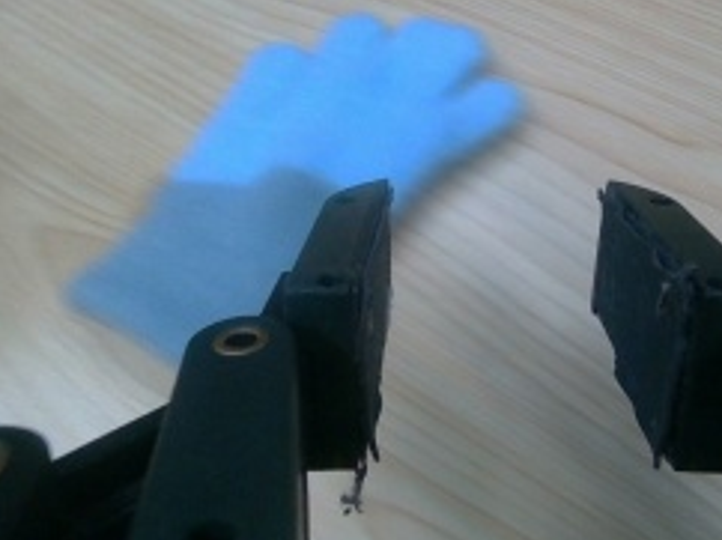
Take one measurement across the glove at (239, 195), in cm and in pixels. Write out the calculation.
Real size ≈ 13.6 cm
Edges: (73, 307), (480, 35)
Apparent size = sqrt((480 - 73)^2 + (307 - 35)^2) = 490 px
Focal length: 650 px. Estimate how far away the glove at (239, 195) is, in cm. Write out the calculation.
Depth = focal length * real size / apparent size = 650 * 13.6 / 490 = 18.0 cm
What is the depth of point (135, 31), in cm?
23.5
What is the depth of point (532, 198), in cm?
18.3
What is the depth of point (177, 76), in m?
0.222
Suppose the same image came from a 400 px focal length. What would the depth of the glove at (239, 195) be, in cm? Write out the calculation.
Depth = focal length * real size / apparent size = 400 * 13.6 / 490 = 11.1 cm
